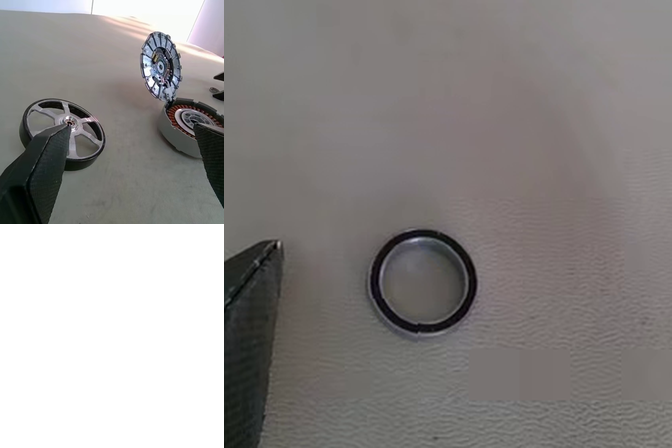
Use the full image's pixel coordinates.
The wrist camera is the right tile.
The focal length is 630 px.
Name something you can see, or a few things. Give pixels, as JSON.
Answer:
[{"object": "small metal ring", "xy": [424, 281]}]

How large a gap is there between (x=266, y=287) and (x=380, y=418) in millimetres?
29

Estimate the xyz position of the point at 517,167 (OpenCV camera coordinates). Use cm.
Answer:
(1.3, -1.1, 12.3)

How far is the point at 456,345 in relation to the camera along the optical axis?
0.357 ft

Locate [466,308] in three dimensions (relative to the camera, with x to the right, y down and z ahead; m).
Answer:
(0.003, 0.015, 0.110)

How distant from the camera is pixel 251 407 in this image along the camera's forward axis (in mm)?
84

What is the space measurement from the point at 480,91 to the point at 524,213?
0.093 ft

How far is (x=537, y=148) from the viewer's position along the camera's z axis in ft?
0.413

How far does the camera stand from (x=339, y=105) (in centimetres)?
12.2

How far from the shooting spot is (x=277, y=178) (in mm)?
114

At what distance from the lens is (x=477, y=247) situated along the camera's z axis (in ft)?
0.379

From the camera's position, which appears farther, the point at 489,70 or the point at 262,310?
the point at 489,70

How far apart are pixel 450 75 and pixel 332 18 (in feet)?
0.093

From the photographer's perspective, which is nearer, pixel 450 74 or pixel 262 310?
pixel 262 310

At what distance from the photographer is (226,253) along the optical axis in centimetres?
10.7

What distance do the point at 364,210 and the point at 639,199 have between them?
0.176 ft

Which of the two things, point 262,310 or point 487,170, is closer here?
point 262,310

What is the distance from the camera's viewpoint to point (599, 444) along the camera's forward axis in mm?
106
